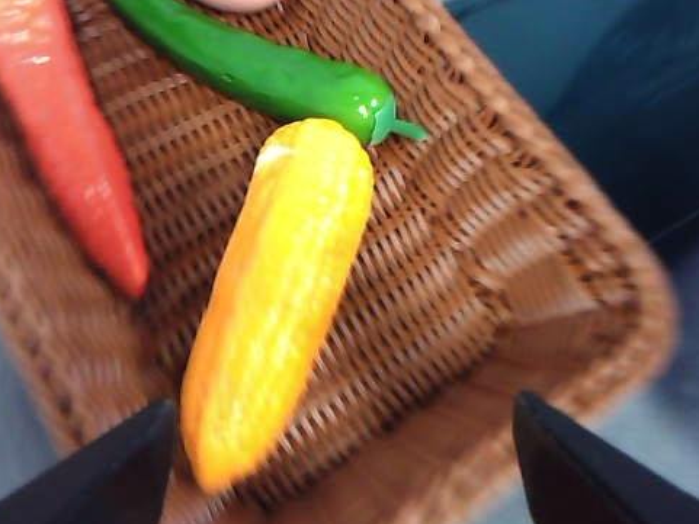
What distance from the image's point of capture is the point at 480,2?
1.130ft

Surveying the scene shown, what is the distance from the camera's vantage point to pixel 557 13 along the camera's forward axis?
34.7 centimetres

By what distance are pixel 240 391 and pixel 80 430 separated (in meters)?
0.050

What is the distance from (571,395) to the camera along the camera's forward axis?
0.216 meters

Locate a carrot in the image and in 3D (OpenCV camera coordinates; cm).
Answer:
(51, 111), at (-11.3, -5.8, 25.1)

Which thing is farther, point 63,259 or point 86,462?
point 63,259

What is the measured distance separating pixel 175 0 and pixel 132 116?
0.054 metres

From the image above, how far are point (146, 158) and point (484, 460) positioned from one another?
0.188 metres

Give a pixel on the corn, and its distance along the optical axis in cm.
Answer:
[272,286], 23.0 cm

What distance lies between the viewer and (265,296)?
0.753 ft

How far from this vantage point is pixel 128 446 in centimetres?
10.1

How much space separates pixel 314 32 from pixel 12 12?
12.8cm

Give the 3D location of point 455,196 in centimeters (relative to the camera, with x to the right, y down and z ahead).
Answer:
(4.5, -2.8, 27.9)

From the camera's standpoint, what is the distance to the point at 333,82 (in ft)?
0.891

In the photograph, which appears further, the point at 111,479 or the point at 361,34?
the point at 361,34

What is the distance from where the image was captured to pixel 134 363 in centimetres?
24.1

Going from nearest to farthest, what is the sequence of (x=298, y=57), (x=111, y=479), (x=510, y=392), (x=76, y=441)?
(x=111, y=479), (x=76, y=441), (x=510, y=392), (x=298, y=57)

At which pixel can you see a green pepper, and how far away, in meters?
(234, 50), 0.283 meters

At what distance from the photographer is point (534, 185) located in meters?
0.252

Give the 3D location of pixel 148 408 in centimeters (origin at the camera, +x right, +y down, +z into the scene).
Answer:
(-3.5, 2.6, 11.5)

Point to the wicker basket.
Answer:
(481,269)
